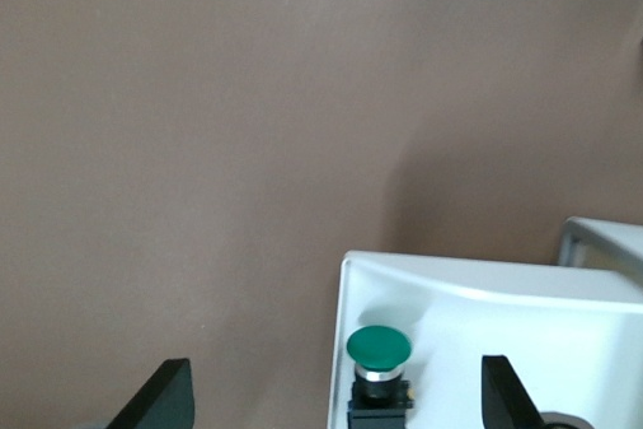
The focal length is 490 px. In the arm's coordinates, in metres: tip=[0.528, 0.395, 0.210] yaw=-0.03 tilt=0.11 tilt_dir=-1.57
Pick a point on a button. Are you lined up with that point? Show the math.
Button: pixel (378, 395)
Going straight down, the gripper lands at: (350, 202)
Offset right in the picture ≈ 0.017 m
Offset up in the picture ≈ -0.088 m
Picture right, in the arm's axes = (cos(yaw), sin(yaw)) = (cos(-0.03), sin(-0.03)) = (1.000, -0.030)
Picture up, in the arm's axes = (-sin(yaw), cos(yaw)) = (0.030, 1.000)
Move = offset right × picture right + offset up × picture up = 0.017 × (1.000, -0.030) + (-0.088) × (0.030, 1.000) = (0.014, -0.089) m
New position = tip + move = (0.528, 0.395) + (0.014, -0.089) = (0.542, 0.306) m
Distance to move = √(0.014² + (-0.089)²) = 0.090 m
Lined up (within 0.02 m)? 0.090 ≥ 0.02, so no
